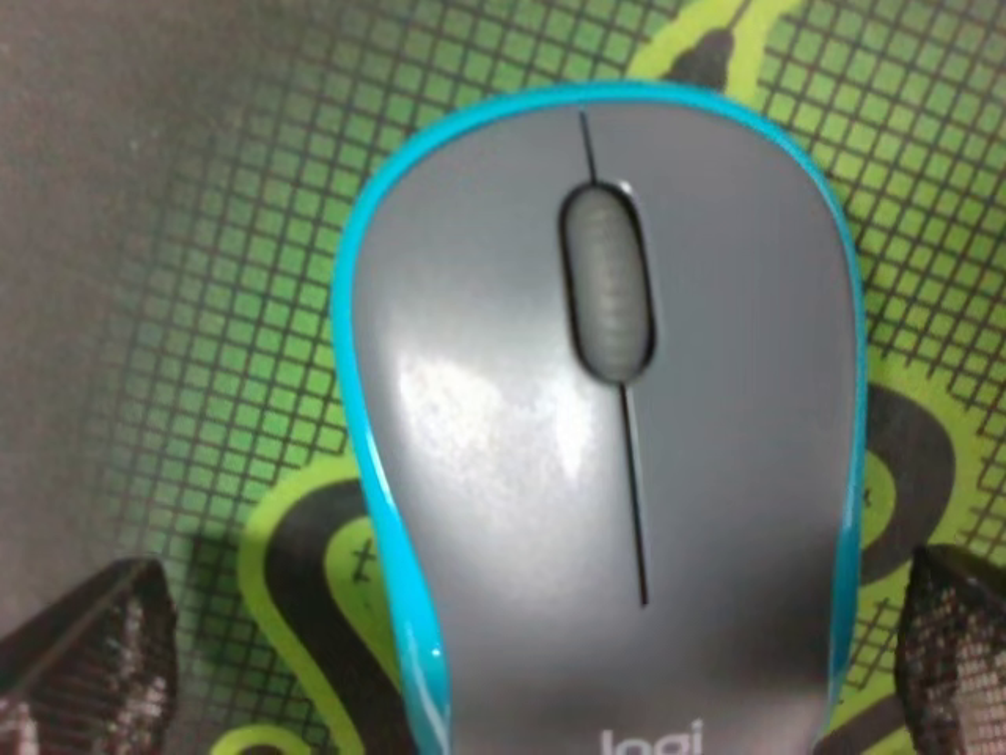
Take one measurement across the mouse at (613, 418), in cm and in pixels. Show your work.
True span ≈ 5.5 cm
Edges: (346, 418), (865, 418)
Span in pixels = 865 - 346 = 519 px
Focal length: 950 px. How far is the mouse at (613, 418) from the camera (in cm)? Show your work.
Distance = focal length × true span / span in pixels = 950 × 5.5 / 519 = 10.1 cm
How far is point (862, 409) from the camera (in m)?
0.103
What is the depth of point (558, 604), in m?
0.098
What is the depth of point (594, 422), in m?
0.096
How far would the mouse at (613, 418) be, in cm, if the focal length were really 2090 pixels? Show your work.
Distance = focal length × true span / span in pixels = 2090 × 5.5 / 519 = 22.1 cm
